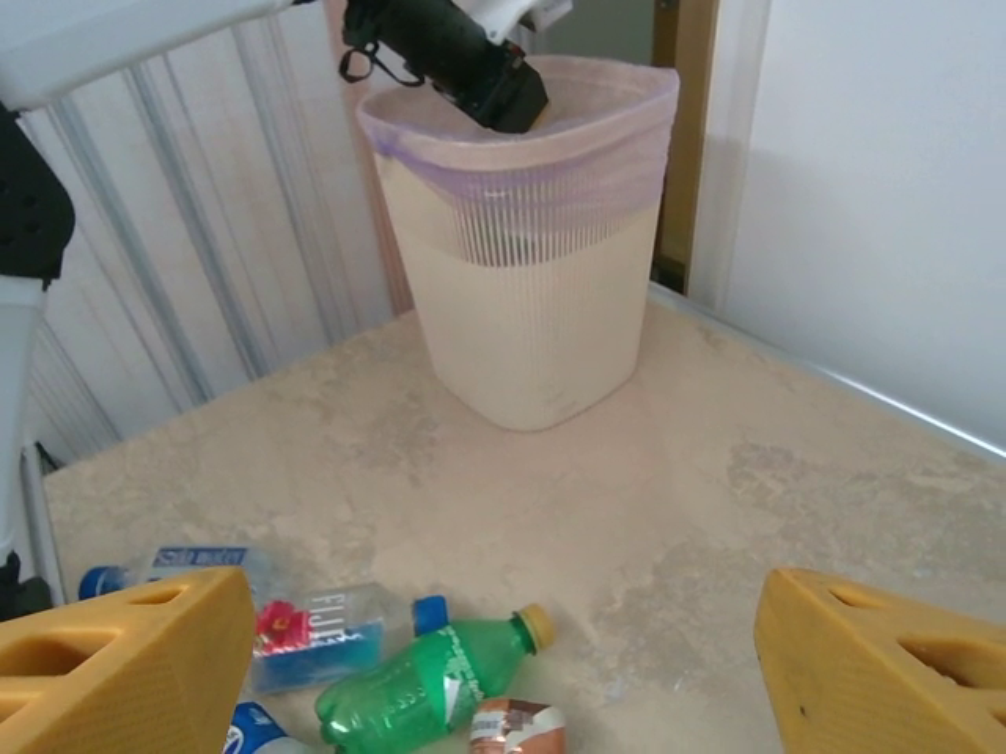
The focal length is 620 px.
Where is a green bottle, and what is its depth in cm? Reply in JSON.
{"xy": [393, 707], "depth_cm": 38.0}
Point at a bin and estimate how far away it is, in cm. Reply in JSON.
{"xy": [525, 231], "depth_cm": 48.5}
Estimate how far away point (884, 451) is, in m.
0.572
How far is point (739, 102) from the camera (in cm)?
71.2
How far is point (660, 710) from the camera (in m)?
0.412
